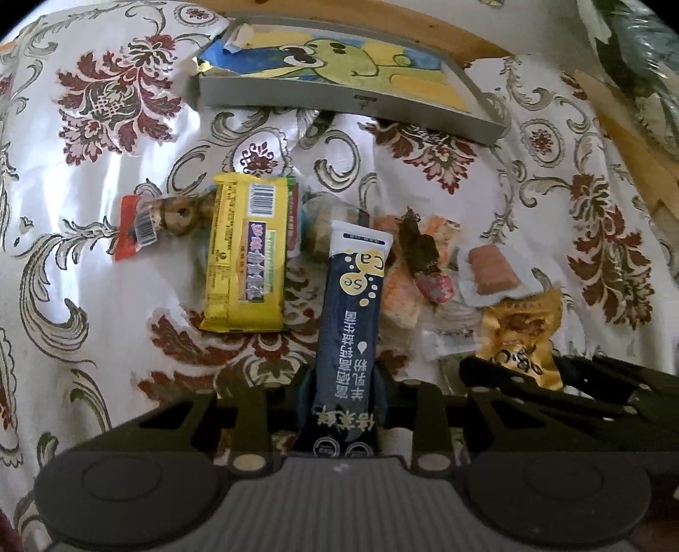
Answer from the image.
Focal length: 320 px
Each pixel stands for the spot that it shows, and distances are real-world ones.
A straight line from point [88, 314] to point [338, 133] would be 26.1 centimetres long.
The distance from the camera to point [338, 133] is 27.6 centimetres.
Comparing point [559, 234] and point [88, 314], the more distant object is point [559, 234].
Looking at point [210, 253] and point [600, 296], what sits nearer the lens is point [210, 253].
Point [307, 134] is at a depth of 28.2 centimetres.
From the lens, point [287, 252] is about 20.9 centimetres away.
distance from point [600, 296] to point [307, 134] is roughly 34.9 centimetres
Point [287, 252] lies at a distance from point [559, 234] of about 30.0 centimetres.
